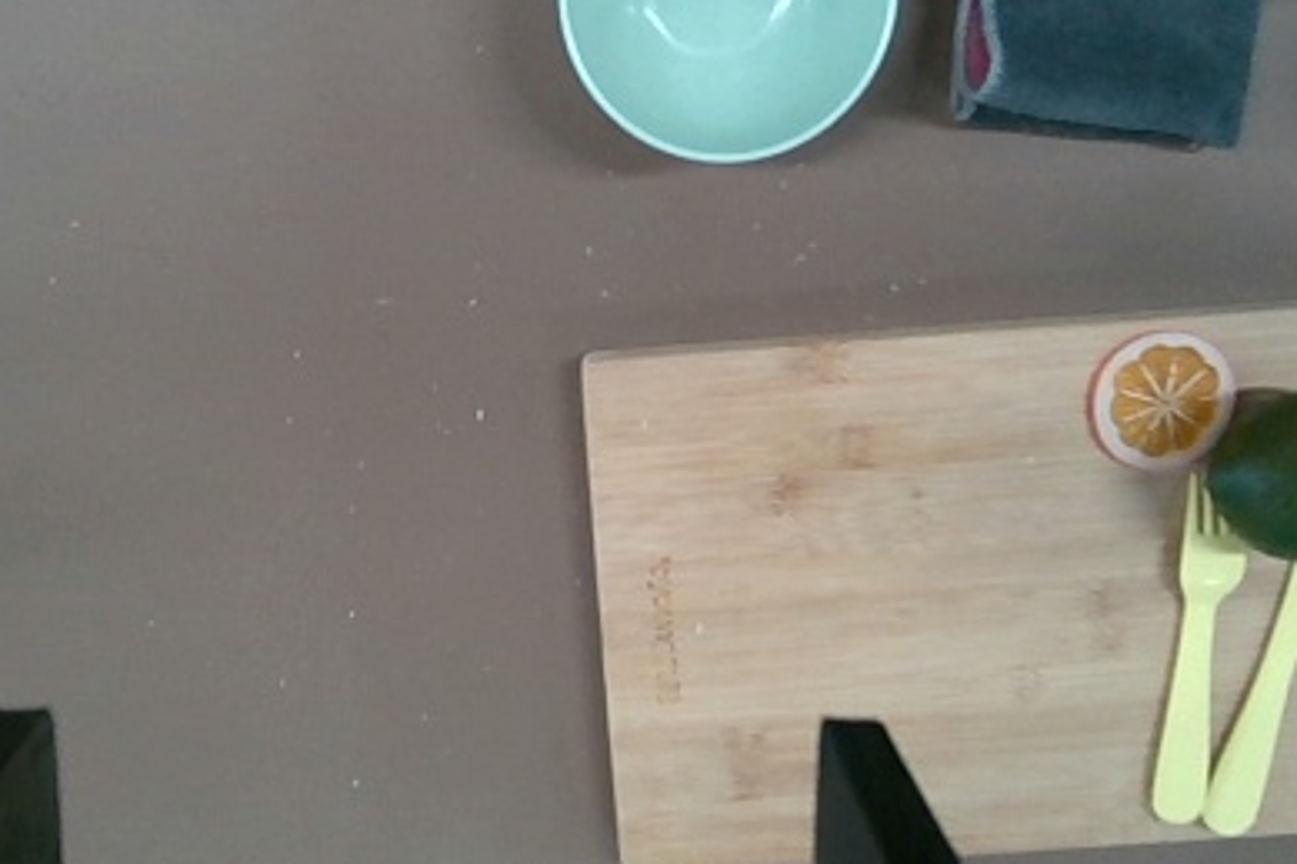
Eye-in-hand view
[INFO] the citrus slice at (1161, 391) camera distance: 51 cm
[INFO] the cutting board at (848, 525) camera distance: 53 cm
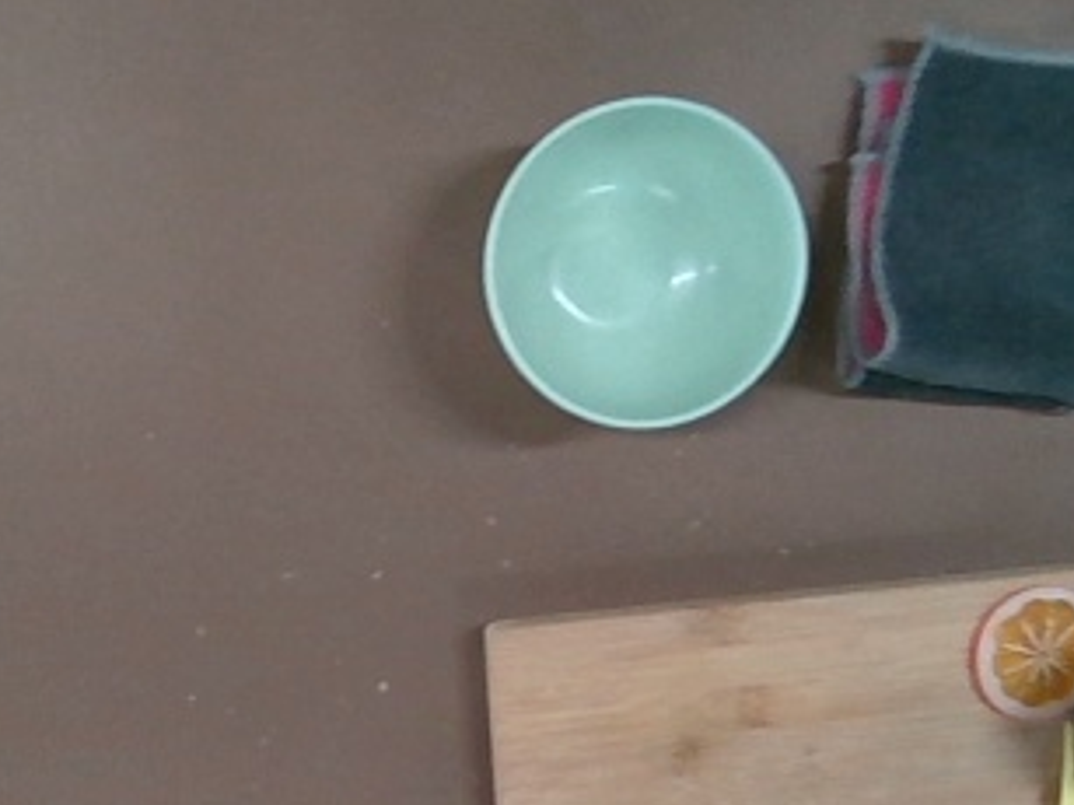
[INFO] the citrus slice camera distance: 56 cm
[INFO] the green bowl at (641, 246) camera distance: 53 cm
